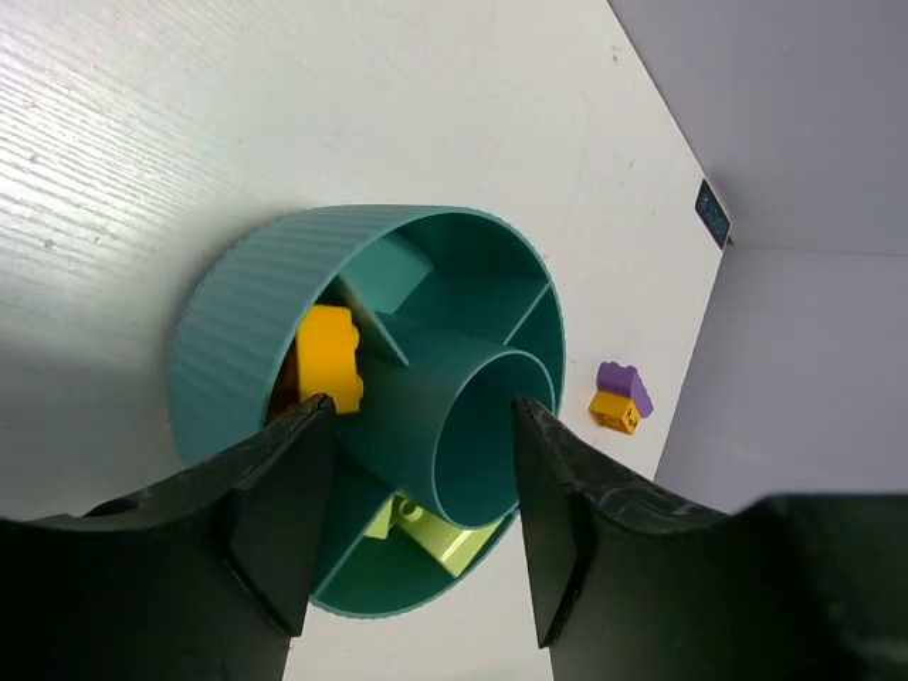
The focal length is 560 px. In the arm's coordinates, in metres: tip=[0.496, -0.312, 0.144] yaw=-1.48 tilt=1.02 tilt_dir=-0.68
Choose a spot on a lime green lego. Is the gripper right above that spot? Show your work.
Lime green lego: at (451, 545)
Going straight down, the gripper lands at: (339, 381)
Error right in the image ~ 0.047 m
Error up in the image ~ -0.077 m
Image right, in the arm's axes = (cos(yaw), sin(yaw)) = (cos(-1.48), sin(-1.48)) = (0.091, -0.996)
Image up, in the arm's axes = (-sin(yaw), cos(yaw)) = (0.996, 0.091)
Move = error right * image right + error up * image up = 0.047 * (0.091, -0.996) + (-0.077) * (0.996, 0.091) = (-0.072, -0.054) m
New position = tip + move = (0.496, -0.312) + (-0.072, -0.054) = (0.424, -0.366) m
Length of the move = sqrt((-0.072)**2 + (-0.054)**2) = 0.090 m
Lined up (within 0.02 m)? 0.090 >= 0.02, so no
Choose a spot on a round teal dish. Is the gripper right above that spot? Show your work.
Round teal dish: at (449, 294)
Going straight down, the gripper lands at: (339, 381)
Error right in the image ~ 0.091 m
Error up in the image ~ 0.015 m
Image right, in the arm's axes = (cos(yaw), sin(yaw)) = (cos(-1.48), sin(-1.48)) = (0.091, -0.996)
Image up, in the arm's axes = (-sin(yaw), cos(yaw)) = (0.996, 0.091)
Move = error right * image right + error up * image up = 0.091 * (0.091, -0.996) + 0.015 * (0.996, 0.091) = (0.023, -0.089) m
New position = tip + move = (0.496, -0.312) + (0.023, -0.089) = (0.519, -0.401) m
Length of the move = sqrt(0.023**2 + (-0.089)**2) = 0.092 m
Lined up (within 0.02 m)? 0.092 >= 0.02, so no
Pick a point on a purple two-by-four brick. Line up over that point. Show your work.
Purple two-by-four brick: at (616, 379)
Going straight down, the gripper lands at: (339, 381)
Error right in the image ~ 0.327 m
Error up in the image ~ -0.082 m
Image right, in the arm's axes = (cos(yaw), sin(yaw)) = (cos(-1.48), sin(-1.48)) = (0.091, -0.996)
Image up, in the arm's axes = (-sin(yaw), cos(yaw)) = (0.996, 0.091)
Move = error right * image right + error up * image up = 0.327 * (0.091, -0.996) + (-0.082) * (0.996, 0.091) = (-0.052, -0.333) m
New position = tip + move = (0.496, -0.312) + (-0.052, -0.333) = (0.444, -0.645) m
Length of the move = sqrt((-0.052)**2 + (-0.333)**2) = 0.337 m
Lined up already (within 0.02 m)? 0.337 >= 0.02, so no
